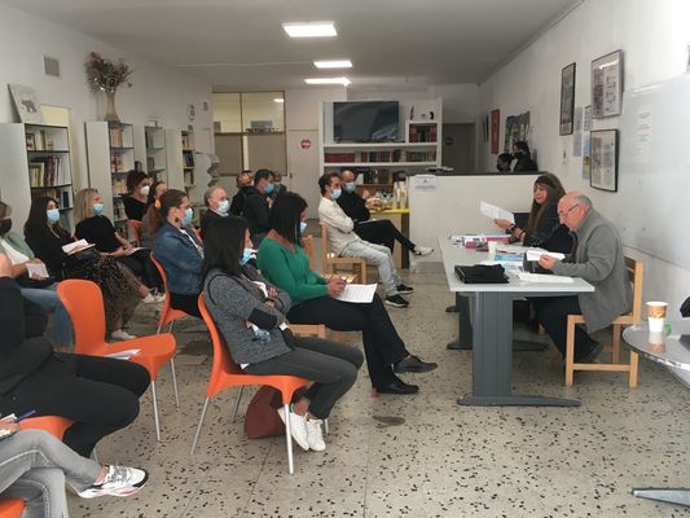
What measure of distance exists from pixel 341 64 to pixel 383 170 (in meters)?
2.24

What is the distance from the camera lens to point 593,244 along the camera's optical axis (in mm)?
3730

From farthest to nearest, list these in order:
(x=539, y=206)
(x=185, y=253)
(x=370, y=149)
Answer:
(x=370, y=149)
(x=539, y=206)
(x=185, y=253)

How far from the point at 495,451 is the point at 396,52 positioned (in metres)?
7.61

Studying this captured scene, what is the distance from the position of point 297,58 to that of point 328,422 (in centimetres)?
773

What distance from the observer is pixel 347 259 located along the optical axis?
6.00 meters

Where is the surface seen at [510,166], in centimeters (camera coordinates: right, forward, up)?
(230, 874, 128)

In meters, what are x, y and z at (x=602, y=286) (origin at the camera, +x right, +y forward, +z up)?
(1.54, 3.76, -0.17)

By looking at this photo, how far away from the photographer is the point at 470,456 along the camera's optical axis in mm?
2996

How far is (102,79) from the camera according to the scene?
317 inches

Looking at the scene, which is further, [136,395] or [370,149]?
[370,149]

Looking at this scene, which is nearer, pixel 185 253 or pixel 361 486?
pixel 361 486

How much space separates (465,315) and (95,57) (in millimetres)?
6033

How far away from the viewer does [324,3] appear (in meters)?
6.25

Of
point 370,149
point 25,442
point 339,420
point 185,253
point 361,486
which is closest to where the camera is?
point 25,442

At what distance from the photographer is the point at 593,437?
3.17 meters

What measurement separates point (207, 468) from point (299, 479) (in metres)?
0.46

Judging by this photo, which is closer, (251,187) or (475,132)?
(251,187)

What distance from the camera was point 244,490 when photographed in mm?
2736

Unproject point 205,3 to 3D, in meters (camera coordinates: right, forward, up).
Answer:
(-1.38, 6.23, 2.52)

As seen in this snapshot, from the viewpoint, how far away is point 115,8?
649 cm

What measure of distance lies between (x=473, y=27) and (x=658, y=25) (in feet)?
12.0

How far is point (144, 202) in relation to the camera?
7.09 m
